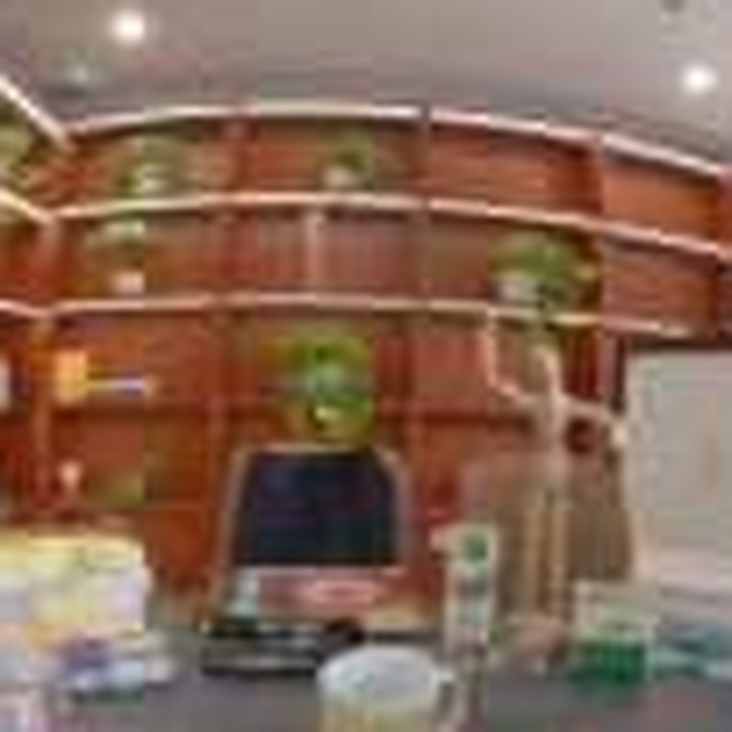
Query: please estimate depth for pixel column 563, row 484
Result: Maybe 637 millimetres.
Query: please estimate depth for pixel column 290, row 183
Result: Maybe 2732 millimetres.
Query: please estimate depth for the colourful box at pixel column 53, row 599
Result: Maybe 529 millimetres.
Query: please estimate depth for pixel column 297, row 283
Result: Maybe 2749 millimetres.
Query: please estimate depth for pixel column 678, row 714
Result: Maybe 454 millimetres.
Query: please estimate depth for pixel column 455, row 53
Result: Maybe 2381 millimetres.
